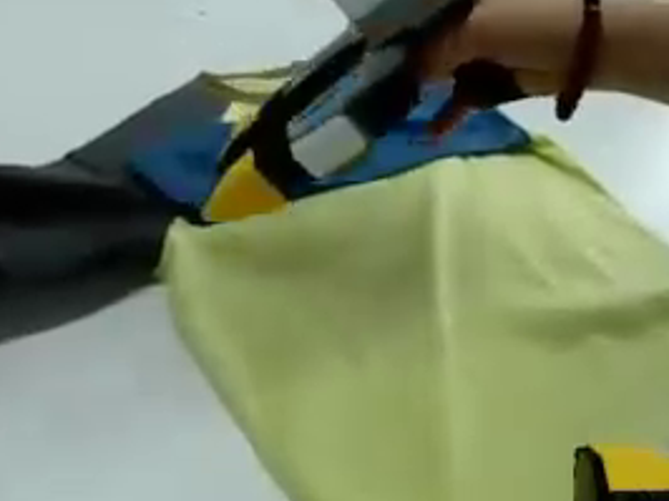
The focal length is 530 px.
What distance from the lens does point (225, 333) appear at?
25.6cm

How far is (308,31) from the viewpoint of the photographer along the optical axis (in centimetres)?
54.8

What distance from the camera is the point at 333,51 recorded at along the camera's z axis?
0.944 ft

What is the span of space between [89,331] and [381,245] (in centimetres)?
17.2

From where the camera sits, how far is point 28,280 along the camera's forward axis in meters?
0.250

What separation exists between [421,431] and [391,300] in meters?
0.078

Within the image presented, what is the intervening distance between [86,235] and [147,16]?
0.361 metres

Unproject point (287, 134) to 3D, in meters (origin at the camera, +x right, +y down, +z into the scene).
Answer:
(-0.024, -0.060, 0.273)

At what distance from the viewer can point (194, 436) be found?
217mm

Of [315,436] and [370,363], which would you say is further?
[370,363]

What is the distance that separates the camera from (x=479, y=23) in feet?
0.722

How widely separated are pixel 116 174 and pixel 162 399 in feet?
0.539

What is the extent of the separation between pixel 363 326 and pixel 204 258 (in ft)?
0.305

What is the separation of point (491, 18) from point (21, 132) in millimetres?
333

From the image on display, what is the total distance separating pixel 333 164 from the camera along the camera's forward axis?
254mm

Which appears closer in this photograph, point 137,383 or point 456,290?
point 137,383

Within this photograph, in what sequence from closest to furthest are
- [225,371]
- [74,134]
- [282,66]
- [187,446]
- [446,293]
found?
[187,446] < [225,371] < [446,293] < [74,134] < [282,66]

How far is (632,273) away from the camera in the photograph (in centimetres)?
34.5

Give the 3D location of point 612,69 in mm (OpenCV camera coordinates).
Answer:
(136, -83, 220)

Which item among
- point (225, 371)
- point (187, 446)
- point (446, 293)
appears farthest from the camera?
point (446, 293)

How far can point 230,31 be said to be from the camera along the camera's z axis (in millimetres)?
521

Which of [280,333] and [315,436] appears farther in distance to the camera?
[280,333]

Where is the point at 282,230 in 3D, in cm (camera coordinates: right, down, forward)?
(-3.0, -1.2, 31.3)
